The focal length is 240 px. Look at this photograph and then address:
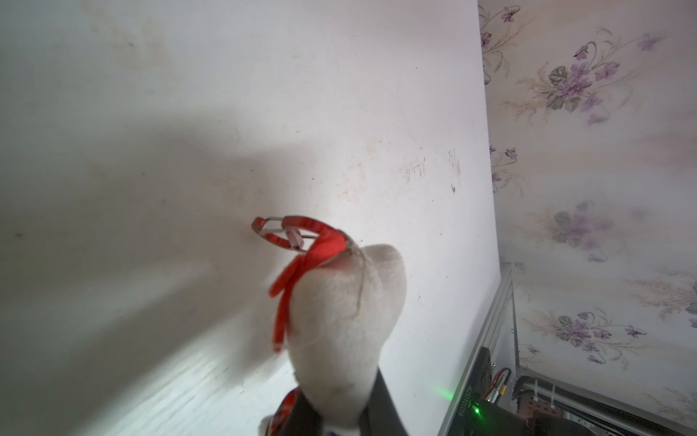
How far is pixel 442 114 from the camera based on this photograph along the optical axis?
272mm

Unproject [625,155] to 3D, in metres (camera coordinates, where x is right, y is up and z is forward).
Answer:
(0.437, 0.087, 0.379)

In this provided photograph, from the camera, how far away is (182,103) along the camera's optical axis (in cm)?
9.6

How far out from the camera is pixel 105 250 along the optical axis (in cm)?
8.2

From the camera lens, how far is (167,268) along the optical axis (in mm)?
94

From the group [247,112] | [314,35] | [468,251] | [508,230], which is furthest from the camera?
[508,230]

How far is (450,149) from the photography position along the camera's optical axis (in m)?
0.291

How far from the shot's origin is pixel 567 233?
45.9 cm

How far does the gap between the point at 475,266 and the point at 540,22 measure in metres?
0.376

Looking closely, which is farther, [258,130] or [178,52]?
[258,130]

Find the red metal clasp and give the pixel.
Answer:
[286,231]

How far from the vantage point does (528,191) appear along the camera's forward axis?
0.475m

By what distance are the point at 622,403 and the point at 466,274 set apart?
1.703 ft

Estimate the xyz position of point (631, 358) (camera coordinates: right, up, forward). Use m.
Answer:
(0.549, -0.256, 0.466)

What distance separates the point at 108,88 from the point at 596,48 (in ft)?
1.851

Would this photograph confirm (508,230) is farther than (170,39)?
Yes

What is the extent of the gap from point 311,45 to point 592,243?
57.5cm

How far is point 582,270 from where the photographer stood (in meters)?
0.466
